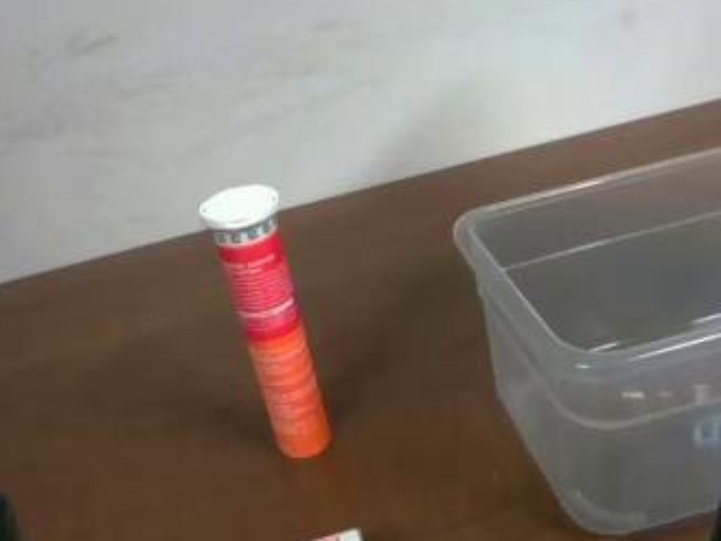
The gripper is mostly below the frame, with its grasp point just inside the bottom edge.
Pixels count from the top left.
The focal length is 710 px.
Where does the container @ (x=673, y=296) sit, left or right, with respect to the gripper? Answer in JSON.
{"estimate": "right"}
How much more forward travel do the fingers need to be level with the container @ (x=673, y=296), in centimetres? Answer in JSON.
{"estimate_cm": 27.1}
